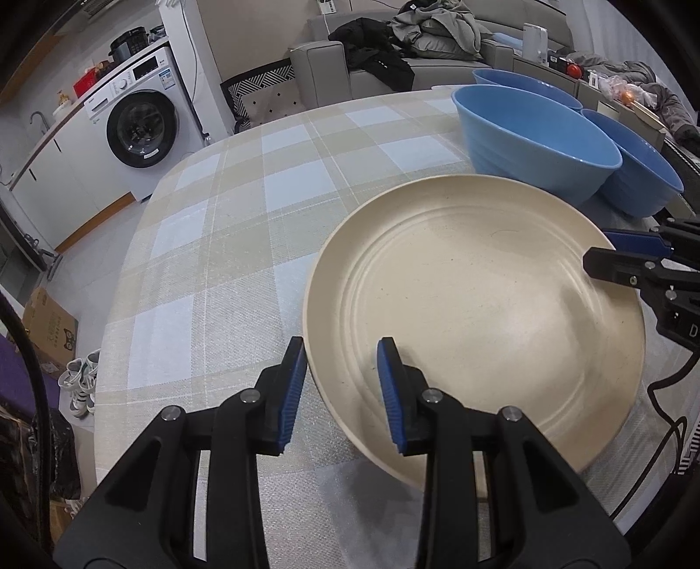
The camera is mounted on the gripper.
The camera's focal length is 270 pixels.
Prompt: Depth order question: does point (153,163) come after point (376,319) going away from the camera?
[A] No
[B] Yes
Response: B

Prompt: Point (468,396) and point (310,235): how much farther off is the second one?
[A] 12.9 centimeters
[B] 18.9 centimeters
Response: A

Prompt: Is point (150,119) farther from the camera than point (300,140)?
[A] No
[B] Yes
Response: B

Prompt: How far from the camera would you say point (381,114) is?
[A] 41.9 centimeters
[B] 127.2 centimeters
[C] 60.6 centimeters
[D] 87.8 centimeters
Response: A

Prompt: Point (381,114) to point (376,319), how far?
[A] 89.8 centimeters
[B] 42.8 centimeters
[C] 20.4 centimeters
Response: B

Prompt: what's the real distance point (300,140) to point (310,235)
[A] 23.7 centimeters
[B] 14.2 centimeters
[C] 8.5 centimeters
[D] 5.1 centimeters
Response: A

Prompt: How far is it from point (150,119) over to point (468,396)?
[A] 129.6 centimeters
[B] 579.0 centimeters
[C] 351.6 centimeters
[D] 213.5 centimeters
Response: D

